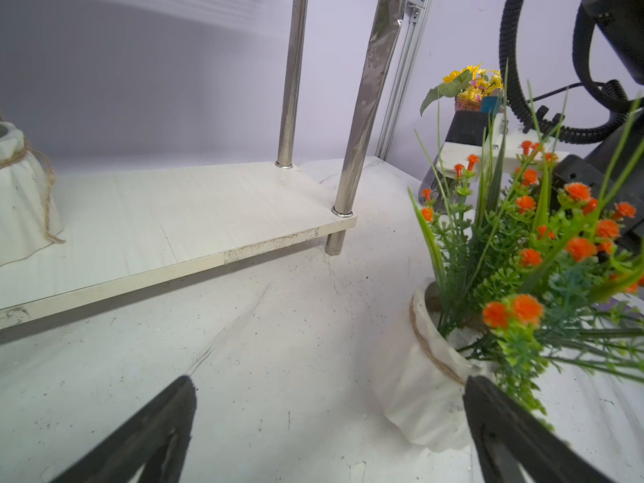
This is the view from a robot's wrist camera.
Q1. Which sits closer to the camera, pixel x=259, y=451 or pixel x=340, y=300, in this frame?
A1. Pixel x=259, y=451

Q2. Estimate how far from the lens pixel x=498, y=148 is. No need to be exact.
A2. 20 cm

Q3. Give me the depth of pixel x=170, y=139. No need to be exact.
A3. 53 cm

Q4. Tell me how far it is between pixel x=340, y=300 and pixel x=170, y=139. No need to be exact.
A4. 44 cm

